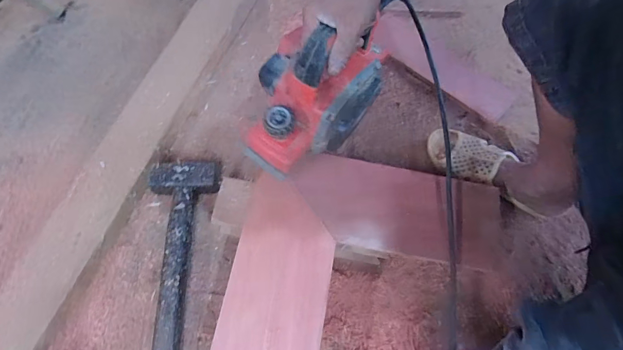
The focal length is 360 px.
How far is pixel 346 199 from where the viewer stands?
0.536 meters

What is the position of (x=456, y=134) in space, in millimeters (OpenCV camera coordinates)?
(276, -78, 682)

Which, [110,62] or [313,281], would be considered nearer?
[313,281]

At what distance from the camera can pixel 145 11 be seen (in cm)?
85.9

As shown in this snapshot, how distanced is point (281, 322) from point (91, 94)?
0.635 meters

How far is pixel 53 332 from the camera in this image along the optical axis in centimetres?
55.7

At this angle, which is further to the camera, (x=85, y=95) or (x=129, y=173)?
(x=85, y=95)

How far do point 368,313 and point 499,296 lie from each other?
21.9cm

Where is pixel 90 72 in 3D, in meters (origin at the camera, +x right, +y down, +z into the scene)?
(-0.485, -0.226, 0.790)

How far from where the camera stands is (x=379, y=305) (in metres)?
0.585

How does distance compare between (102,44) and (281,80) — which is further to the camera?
(102,44)

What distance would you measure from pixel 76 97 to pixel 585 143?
0.883 meters

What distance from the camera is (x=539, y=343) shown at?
235 mm

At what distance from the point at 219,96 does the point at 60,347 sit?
510mm

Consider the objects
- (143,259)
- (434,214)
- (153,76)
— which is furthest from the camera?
(153,76)

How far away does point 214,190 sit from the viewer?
654mm

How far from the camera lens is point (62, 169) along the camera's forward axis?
68.5 centimetres

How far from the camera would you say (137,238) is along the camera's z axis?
629mm

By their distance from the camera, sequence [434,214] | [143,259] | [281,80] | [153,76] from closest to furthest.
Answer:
1. [281,80]
2. [434,214]
3. [143,259]
4. [153,76]

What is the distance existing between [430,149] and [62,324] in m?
0.683

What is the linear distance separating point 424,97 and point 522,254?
1.162 ft

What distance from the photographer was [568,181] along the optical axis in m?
0.550

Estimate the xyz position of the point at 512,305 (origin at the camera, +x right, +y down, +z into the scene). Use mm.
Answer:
(327, 213, 586)
